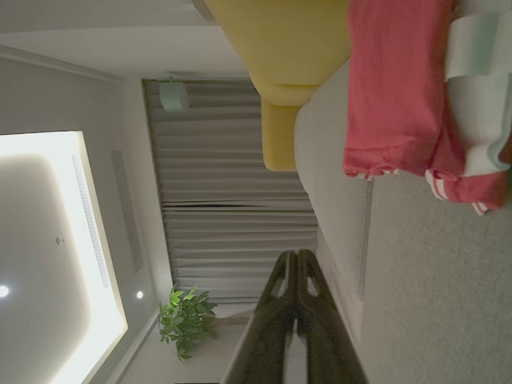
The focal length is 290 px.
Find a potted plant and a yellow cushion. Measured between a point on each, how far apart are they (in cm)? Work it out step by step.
Potted plant: at (186, 315), depth ≈ 352.7 cm
Yellow cushion: at (279, 115), depth ≈ 262.4 cm
Gap across the image ≈ 233.4 cm
Depth gap = 352.7 − 262.4 = 90.3 cm
Straight-line distance = √(gap across the image² + depth gap²) = √(233.4² + 90.3²) = 250.3 cm
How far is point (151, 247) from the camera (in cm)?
383.4
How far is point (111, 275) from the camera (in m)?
2.956
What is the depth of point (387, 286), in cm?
31.4
